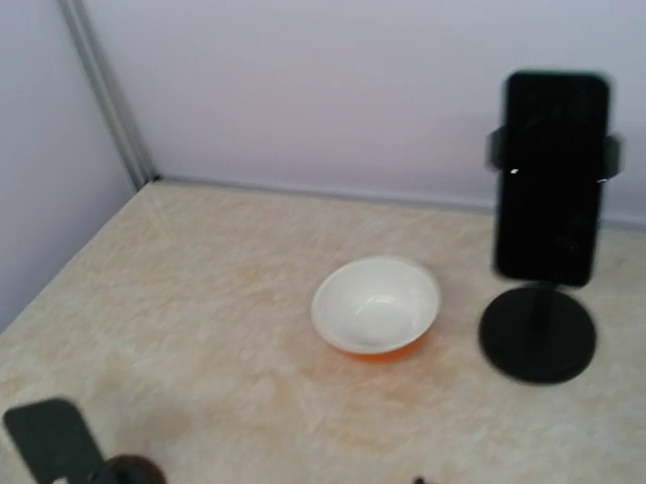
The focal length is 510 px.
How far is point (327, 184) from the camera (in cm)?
74.3
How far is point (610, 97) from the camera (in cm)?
29.1
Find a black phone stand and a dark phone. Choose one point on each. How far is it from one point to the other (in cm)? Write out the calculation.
Black phone stand: at (537, 335), depth ≈ 45.4 cm
Dark phone: at (550, 187), depth ≈ 32.4 cm
Difference across the image ≈ 13.3 cm
Depth difference = 45.4 - 32.4 = 13.0 cm
Total distance = √(difference across the image² + depth difference²) = √(13.3² + 13.0²) = 18.6 cm
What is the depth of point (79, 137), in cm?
76.0
